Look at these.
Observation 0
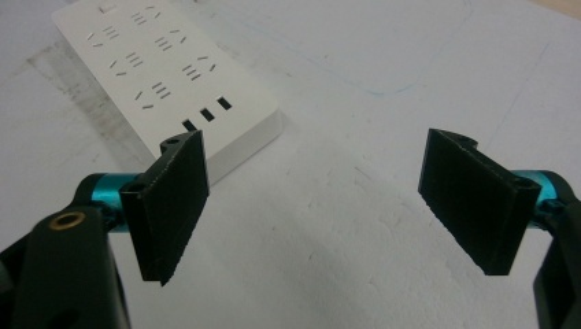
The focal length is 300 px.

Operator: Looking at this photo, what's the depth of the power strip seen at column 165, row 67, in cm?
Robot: Approximately 22.0 centimetres.
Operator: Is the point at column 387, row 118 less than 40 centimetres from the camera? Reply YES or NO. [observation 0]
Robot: YES
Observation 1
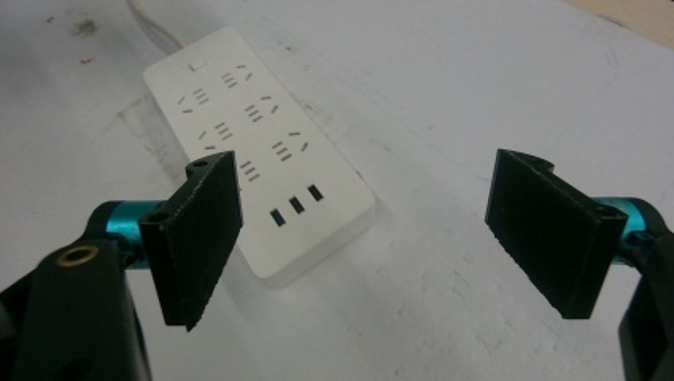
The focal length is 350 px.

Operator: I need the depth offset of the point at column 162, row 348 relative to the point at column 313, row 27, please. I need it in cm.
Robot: My estimate is -11.8 centimetres.
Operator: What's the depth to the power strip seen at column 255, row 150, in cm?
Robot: Approximately 23.8 centimetres.
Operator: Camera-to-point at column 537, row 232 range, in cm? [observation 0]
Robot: Somewhere near 18.3 centimetres.
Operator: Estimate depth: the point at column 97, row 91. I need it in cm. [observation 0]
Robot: 25.0 centimetres, roughly.
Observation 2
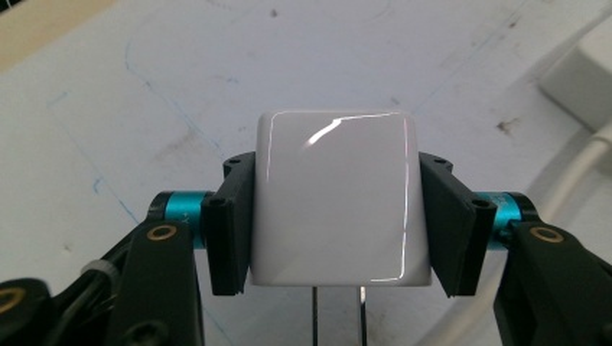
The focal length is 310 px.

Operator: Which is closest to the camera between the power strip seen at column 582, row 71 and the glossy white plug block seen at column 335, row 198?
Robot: Closer: the glossy white plug block
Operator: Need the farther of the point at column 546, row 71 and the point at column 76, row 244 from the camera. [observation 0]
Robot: the point at column 546, row 71
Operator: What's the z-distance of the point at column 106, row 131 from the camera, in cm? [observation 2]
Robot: Its depth is about 17.7 centimetres.
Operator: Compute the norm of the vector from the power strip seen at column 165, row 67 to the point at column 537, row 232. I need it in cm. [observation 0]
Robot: Estimated: 27.4 centimetres.
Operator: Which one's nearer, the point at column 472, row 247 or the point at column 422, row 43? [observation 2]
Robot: The closer one is the point at column 472, row 247.
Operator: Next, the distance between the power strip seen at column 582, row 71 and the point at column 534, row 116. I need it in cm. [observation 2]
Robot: It comes to 2.7 centimetres.
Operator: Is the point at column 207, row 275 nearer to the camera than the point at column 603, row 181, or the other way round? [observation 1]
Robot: It's the point at column 207, row 275.
